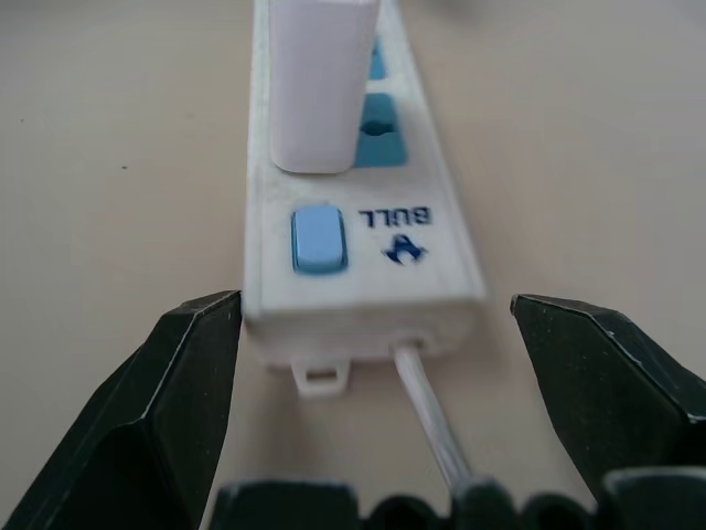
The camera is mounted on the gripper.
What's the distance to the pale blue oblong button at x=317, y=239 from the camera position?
In camera coordinates, the pale blue oblong button at x=317, y=239 has a depth of 10.5 cm.

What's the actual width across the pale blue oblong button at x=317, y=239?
The pale blue oblong button at x=317, y=239 has a width of 1.3 cm.

